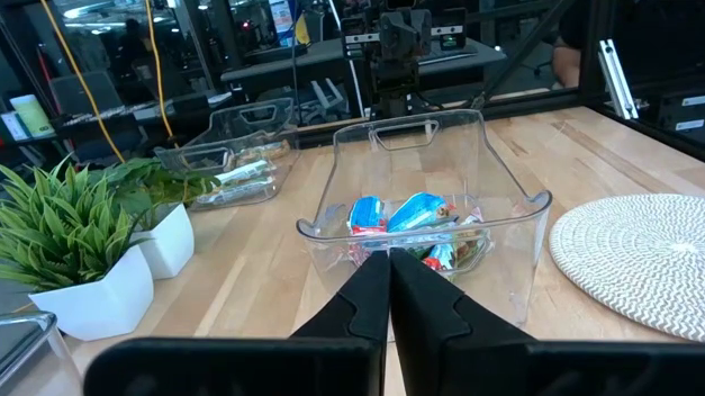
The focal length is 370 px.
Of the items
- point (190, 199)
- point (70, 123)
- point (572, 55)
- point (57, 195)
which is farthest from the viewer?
point (70, 123)

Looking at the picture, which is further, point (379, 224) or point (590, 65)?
point (590, 65)

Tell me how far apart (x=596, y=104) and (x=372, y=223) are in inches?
22.98

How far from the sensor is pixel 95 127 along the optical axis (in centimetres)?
223.9

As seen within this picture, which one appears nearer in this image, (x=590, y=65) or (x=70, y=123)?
(x=590, y=65)

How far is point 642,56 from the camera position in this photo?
0.678 metres

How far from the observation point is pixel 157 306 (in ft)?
1.245

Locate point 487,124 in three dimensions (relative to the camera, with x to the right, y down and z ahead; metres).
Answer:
(0.262, -0.143, 0.703)

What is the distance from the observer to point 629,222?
0.351 meters

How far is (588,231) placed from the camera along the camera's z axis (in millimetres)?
348

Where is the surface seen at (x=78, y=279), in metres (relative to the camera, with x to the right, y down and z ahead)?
(-0.242, 0.072, 0.319)

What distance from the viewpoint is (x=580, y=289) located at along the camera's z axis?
290 mm

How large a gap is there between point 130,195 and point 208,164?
0.635 feet

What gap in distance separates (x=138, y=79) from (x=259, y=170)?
2924mm

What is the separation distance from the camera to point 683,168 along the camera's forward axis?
433 millimetres

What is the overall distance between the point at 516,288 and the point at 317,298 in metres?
0.175

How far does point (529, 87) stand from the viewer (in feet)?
2.509

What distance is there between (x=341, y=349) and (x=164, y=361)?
0.68 inches

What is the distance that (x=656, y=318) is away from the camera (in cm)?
24.7

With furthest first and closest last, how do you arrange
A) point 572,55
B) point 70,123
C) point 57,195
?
1. point 70,123
2. point 572,55
3. point 57,195

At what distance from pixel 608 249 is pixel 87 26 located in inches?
146.96

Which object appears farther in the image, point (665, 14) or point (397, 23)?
point (665, 14)

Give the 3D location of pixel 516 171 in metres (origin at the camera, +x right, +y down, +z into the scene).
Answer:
(0.228, -0.037, 0.503)
